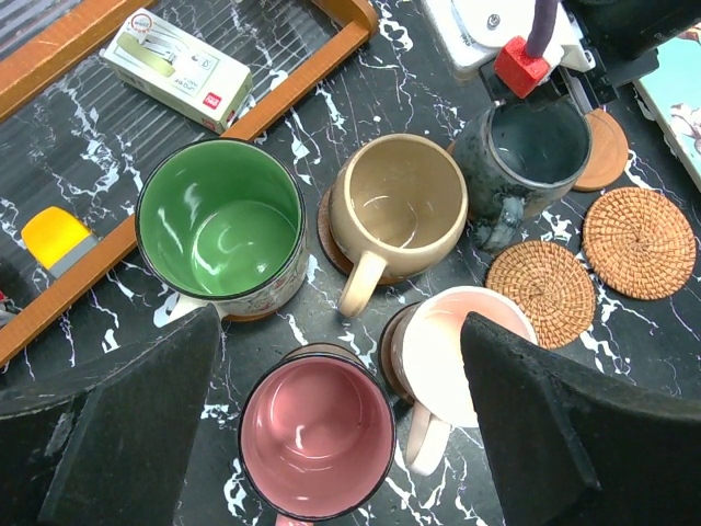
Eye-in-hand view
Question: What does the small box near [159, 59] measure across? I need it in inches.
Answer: 2.4 inches.

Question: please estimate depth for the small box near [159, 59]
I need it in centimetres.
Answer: 35.8 centimetres.

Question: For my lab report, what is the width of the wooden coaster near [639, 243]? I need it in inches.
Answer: 4.2 inches.

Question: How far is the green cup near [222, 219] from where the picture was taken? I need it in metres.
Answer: 0.356 metres.

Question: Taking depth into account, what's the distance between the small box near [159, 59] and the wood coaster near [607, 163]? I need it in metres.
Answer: 0.416 metres.

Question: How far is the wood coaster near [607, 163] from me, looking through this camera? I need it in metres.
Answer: 0.404 metres.

